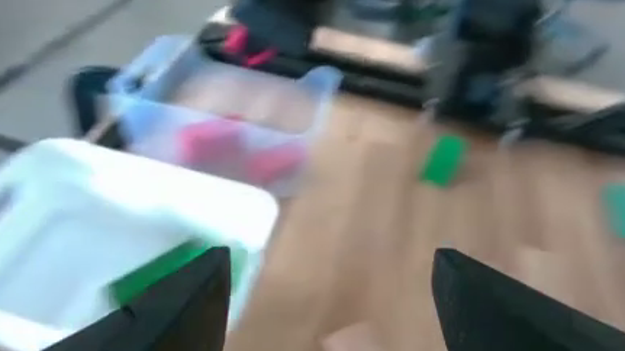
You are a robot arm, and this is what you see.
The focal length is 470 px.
[INFO] the block at <273, 163> sideways correction (cm; positive means left): 3.3
[INFO] end effector to the block at <273, 163> axial (cm): 31.6
